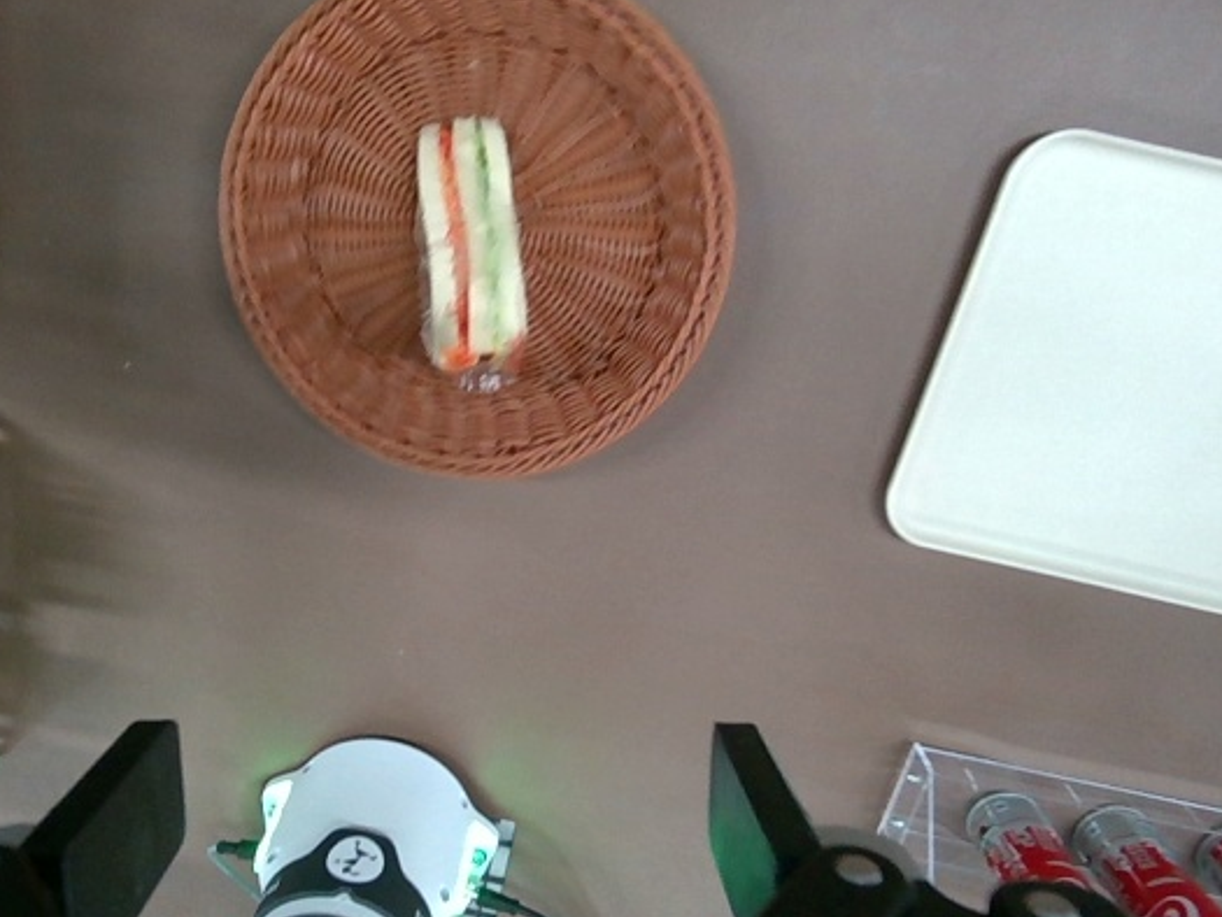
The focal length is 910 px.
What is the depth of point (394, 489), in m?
0.622
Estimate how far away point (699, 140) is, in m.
0.481
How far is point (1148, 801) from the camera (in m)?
0.648
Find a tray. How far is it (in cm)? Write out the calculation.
Position in the image: (1111, 378)
Edges: (1067, 578), (1163, 147)
Apparent size = √((1163 - 1067)² + (578 - 147)²) = 442 px
Actual size ≈ 27.1 cm
Depth = focal length · actual size / apparent size = 910 · 27.1 / 442 = 55.8 cm
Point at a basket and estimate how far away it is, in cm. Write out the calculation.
Position in the image: (329, 157)
Edges: (219, 212), (734, 212)
Apparent size = 734 - 219 = 515 px
Actual size ≈ 29.2 cm
Depth = focal length · actual size / apparent size = 910 · 29.2 / 515 = 51.6 cm
